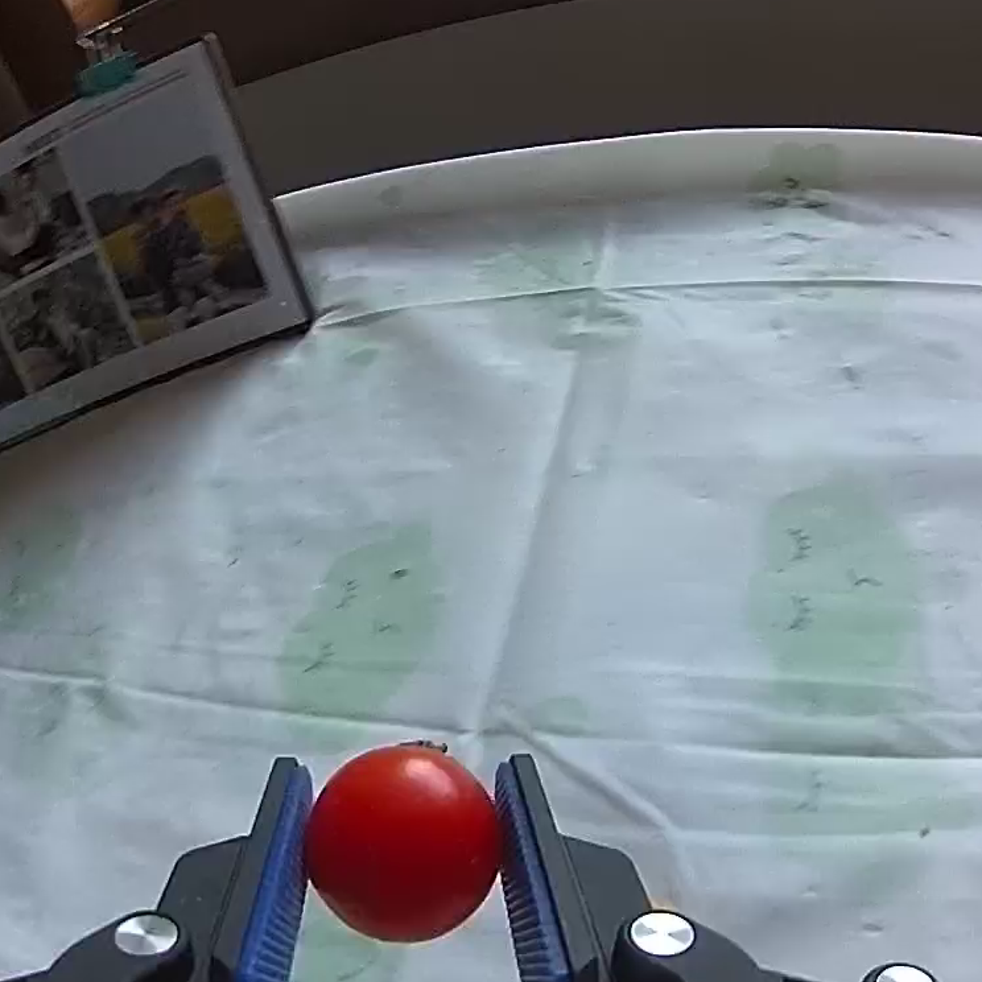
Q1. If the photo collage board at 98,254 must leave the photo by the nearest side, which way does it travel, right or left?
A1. left

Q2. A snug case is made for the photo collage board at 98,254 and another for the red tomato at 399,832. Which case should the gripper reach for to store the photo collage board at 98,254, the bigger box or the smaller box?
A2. the bigger box

